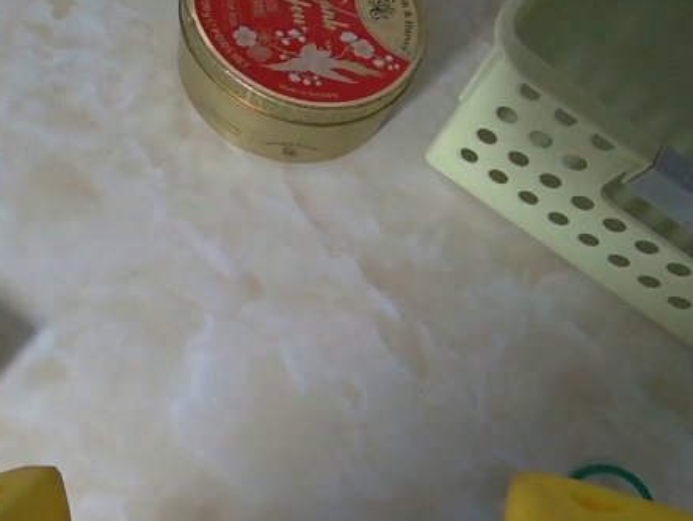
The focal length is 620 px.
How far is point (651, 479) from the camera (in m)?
0.242
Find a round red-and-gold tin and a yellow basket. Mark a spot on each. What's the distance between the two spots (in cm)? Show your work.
Round red-and-gold tin: at (303, 36), depth ~ 23.2 cm
Yellow basket: at (621, 123), depth ~ 18.6 cm
Gap across the image ~ 10.5 cm
Depth gap = 23.2 - 18.6 = 4.6 cm
Distance = sqrt(gap across the image**2 + depth gap**2) = sqrt(10.5**2 + 4.6**2) = 11.5 cm
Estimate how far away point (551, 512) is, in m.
0.080
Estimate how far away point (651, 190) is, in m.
0.192
